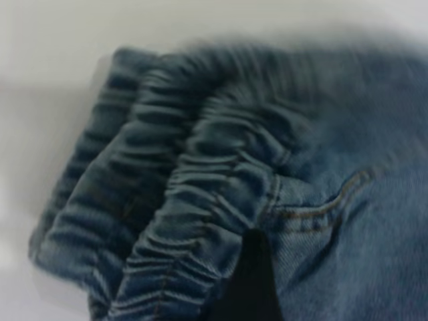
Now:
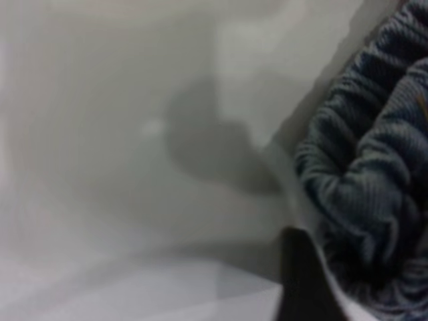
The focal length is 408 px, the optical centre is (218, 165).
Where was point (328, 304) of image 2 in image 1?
on the gripper
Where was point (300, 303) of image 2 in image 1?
on the gripper
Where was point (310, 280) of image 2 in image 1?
on the gripper
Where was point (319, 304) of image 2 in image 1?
on the gripper
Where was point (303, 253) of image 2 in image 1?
on the gripper
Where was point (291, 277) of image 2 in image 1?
on the gripper
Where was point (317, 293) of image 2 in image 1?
on the gripper
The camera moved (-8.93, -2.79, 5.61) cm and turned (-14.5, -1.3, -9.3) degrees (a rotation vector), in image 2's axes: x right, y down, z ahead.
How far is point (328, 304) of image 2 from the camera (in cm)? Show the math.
Same point in image 1: it moves with the camera, so can't triangulate
Depth by eye ~ 8.7 cm
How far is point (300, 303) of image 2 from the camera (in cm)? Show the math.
Same point in image 1: it moves with the camera, so can't triangulate
Depth by eye ~ 8.7 cm
